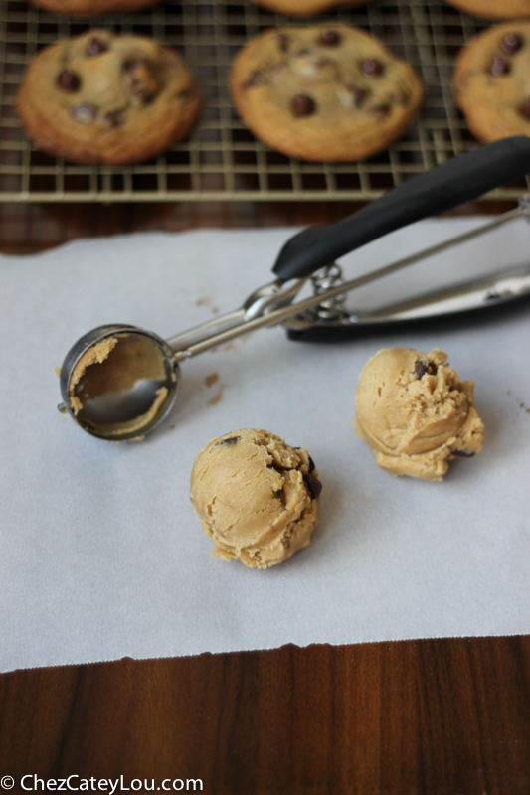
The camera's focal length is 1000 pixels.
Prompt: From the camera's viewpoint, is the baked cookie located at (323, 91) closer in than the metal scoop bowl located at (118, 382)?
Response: No

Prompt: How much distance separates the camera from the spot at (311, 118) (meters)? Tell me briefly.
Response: The spot at (311, 118) appears at a camera distance of 0.400 m.

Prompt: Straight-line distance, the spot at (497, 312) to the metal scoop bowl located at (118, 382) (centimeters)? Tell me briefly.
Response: From the spot at (497, 312) to the metal scoop bowl located at (118, 382) it is 13.8 cm.

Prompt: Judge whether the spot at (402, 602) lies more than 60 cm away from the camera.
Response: No

